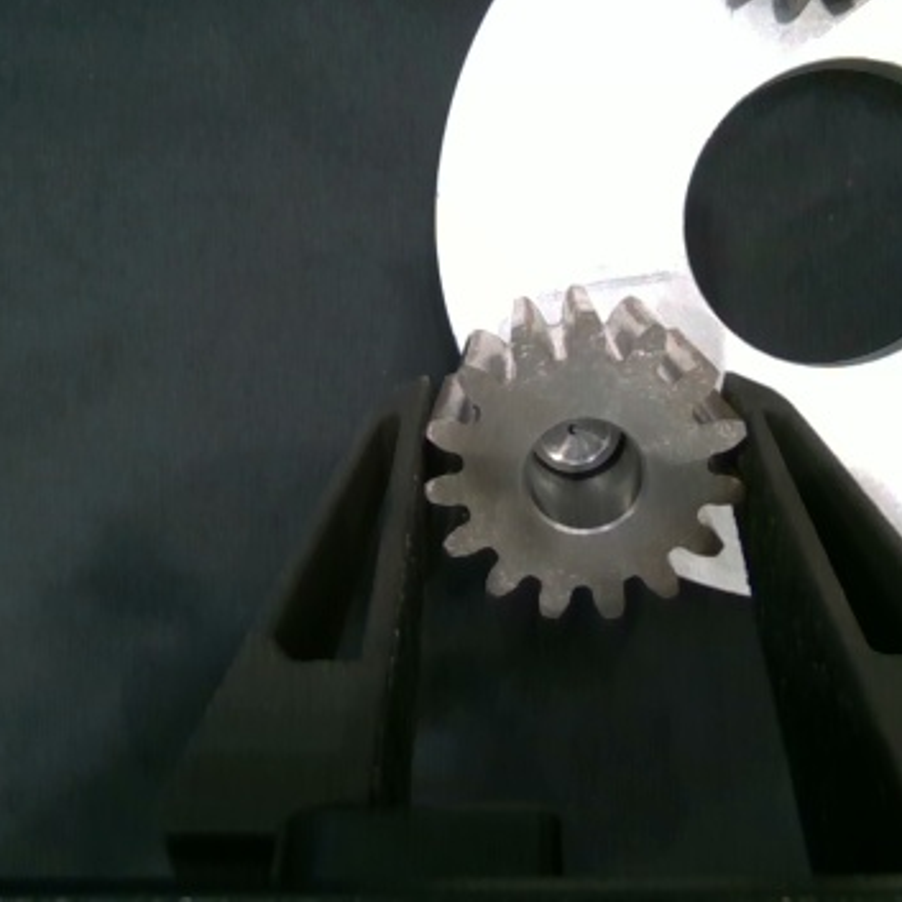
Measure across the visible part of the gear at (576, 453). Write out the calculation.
Actual span: about 3.4 cm
Opposite edges: (453, 453), (721, 453)
Span in the image = 721 - 453 = 268 px
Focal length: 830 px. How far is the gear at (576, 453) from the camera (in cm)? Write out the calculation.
Depth = focal length * actual span / span in the image = 830 * 3.4 / 268 = 10.5 cm
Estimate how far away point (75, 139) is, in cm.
15.9
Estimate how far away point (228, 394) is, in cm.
16.5
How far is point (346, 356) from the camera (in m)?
0.161
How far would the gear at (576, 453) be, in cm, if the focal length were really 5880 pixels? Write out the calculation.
Depth = focal length * actual span / span in the image = 5880 * 3.4 / 268 = 74.6 cm
